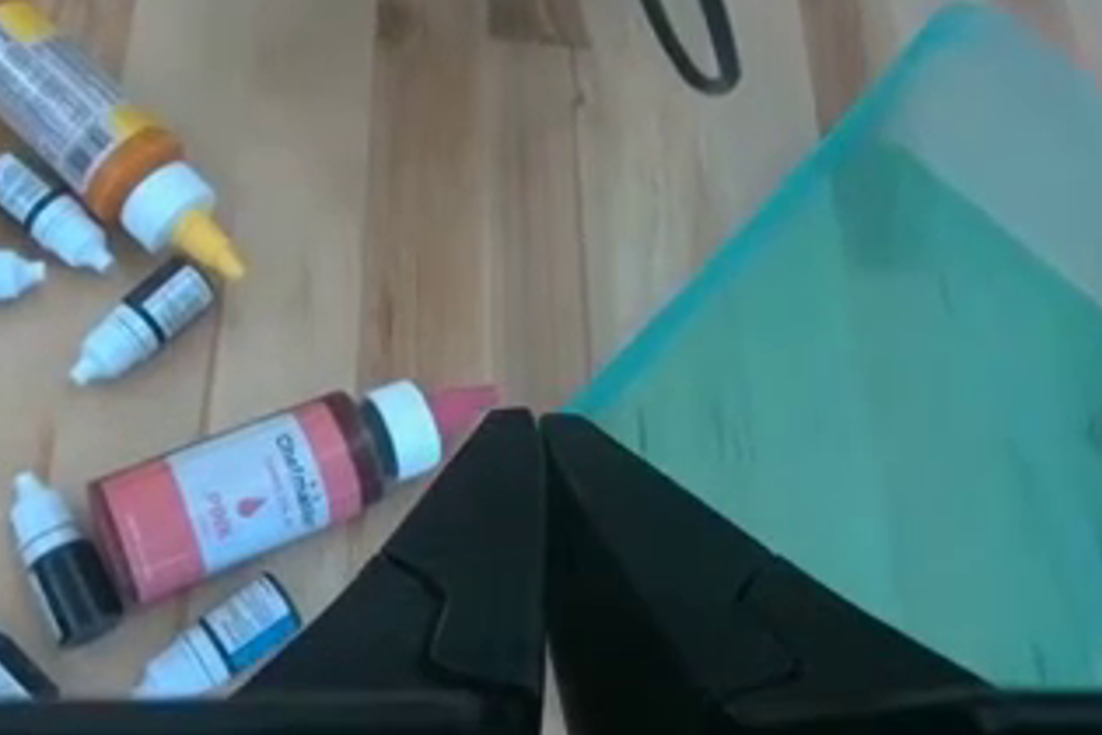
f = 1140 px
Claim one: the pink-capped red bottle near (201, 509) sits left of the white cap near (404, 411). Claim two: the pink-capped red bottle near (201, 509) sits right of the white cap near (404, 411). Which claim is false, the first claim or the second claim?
the second claim
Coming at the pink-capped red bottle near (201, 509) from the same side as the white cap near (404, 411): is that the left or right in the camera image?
right
